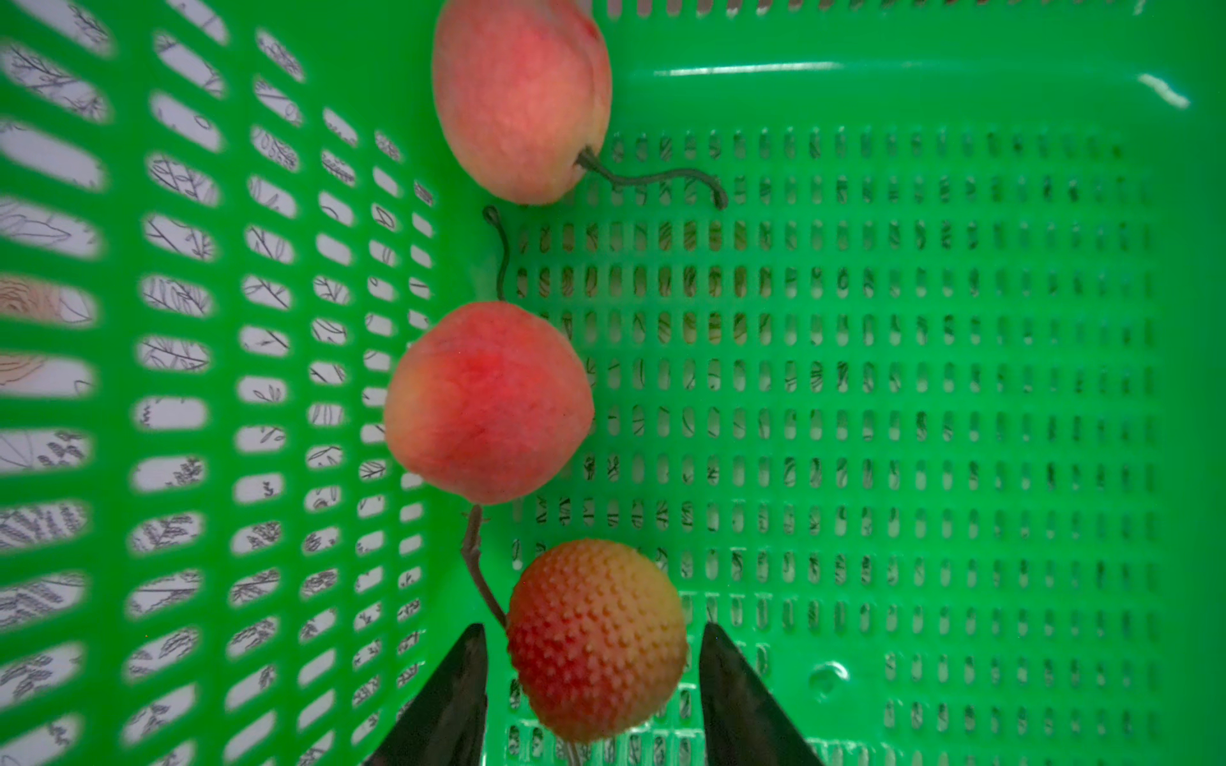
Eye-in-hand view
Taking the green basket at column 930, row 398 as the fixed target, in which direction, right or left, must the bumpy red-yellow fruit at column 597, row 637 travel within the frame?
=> right
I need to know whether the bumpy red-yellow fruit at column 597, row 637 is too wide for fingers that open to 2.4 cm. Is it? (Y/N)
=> Y
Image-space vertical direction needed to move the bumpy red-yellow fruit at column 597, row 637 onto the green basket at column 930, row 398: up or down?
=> up
